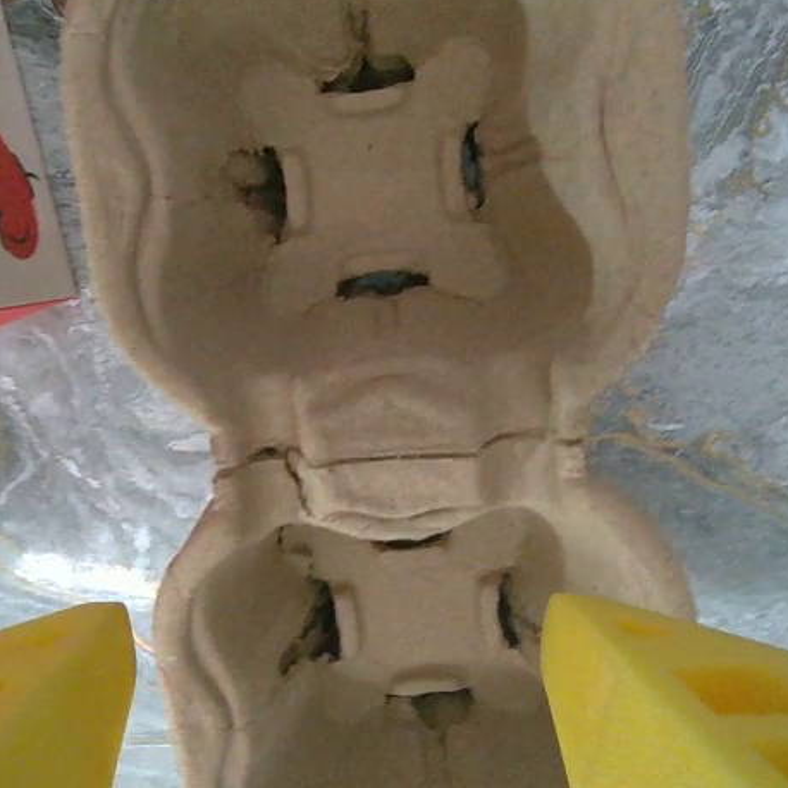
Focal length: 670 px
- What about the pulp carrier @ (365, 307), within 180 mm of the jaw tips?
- yep
